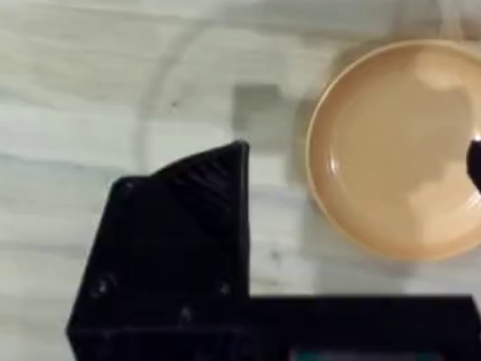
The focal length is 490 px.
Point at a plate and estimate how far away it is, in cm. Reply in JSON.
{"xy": [418, 145], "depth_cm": 41.3}
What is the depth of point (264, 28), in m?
0.421
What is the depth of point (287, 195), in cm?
43.1
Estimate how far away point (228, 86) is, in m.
0.429
